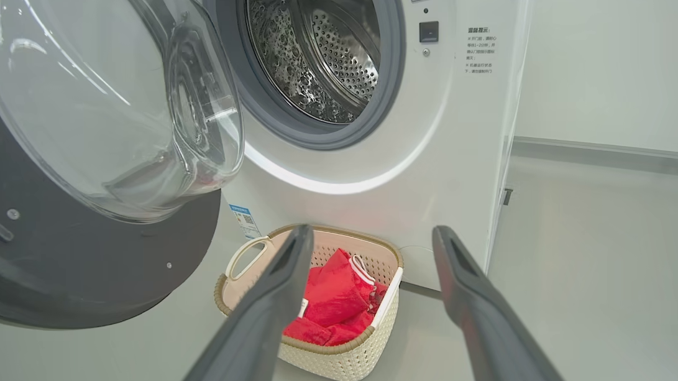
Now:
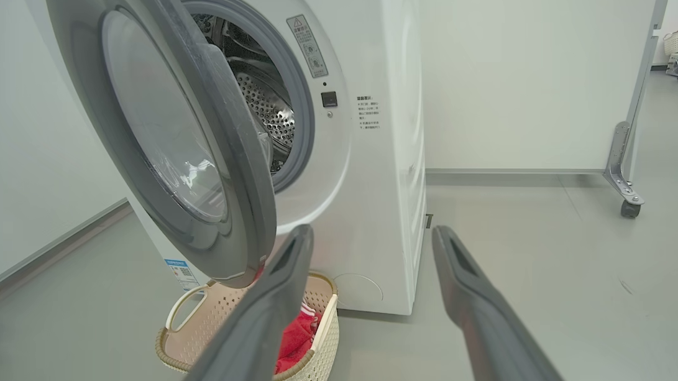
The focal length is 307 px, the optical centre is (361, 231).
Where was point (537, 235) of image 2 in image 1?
[643, 230]
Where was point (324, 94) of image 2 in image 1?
[422, 25]
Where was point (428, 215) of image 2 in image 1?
[507, 190]
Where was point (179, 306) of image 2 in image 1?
[240, 254]
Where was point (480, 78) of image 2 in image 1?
[602, 28]
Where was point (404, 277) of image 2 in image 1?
[482, 259]
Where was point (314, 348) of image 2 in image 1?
[374, 324]
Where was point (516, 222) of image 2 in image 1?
[617, 211]
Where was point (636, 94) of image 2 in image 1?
out of view
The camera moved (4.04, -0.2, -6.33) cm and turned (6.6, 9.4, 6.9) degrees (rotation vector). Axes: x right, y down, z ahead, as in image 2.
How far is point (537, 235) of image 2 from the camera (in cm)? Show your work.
Same point in image 1: (643, 230)
Lens distortion: too large to triangulate
Estimated depth ≈ 86.6 cm
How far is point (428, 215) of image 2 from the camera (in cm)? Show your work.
Same point in image 1: (507, 190)
Lens distortion: small
With the camera's turn undone = (507, 190) rotated by (-6.6, -9.4, -6.9) degrees = (445, 214)
Shift in x = 445 - 428 = 17 px
Pixels from centre = 445 - 361 = 84 px
Depth = (focal length · move right - pixels from centre · move ahead) / shift = (307 · 4.04 - 84 · (-6.33)) / 17 = (1240.28 - (-531.72)) / 17 = 1772 / 17 = 104.2 cm
